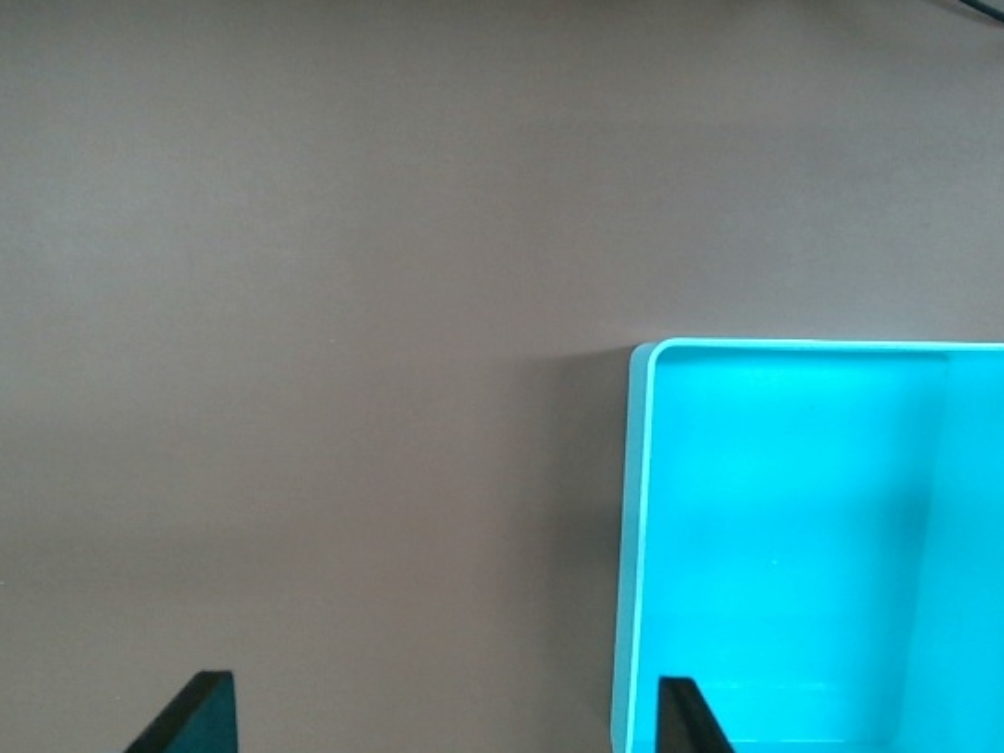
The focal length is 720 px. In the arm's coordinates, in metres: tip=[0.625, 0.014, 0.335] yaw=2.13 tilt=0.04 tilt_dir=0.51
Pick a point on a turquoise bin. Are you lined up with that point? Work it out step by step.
Turquoise bin: pixel (839, 503)
Spot straight below the gripper: (480, 440)
Error right in the image ≈ 0.253 m
Error up in the image ≈ -0.048 m
Image right, in the arm's axes = (cos(yaw), sin(yaw)) = (cos(2.13), sin(2.13)) = (-0.531, 0.848)
Image up, in the arm's axes = (-sin(yaw), cos(yaw)) = (-0.848, -0.531)
Move = error right × image right + error up × image up = 0.253 × (-0.531, 0.848) + (-0.048) × (-0.848, -0.531) = (-0.094, 0.240) m
Goal = tip + move = (0.625, 0.014) + (-0.094, 0.240) = (0.531, 0.254) m
Length of the move = √((-0.094)² + 0.240²) = 0.258 m
Lined up (within 0.02 m)? 0.258 ≥ 0.02, so no
